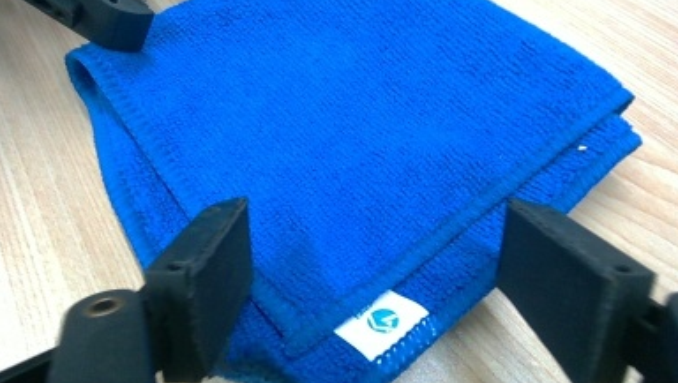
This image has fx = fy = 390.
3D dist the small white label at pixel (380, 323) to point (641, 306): 2.2 in
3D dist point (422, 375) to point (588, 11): 7.6 in
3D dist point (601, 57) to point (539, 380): 5.8 in
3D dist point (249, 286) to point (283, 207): 1.3 in
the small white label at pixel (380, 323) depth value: 3.9 in
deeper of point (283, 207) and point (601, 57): point (601, 57)
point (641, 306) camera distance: 2.4 in
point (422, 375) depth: 4.2 in
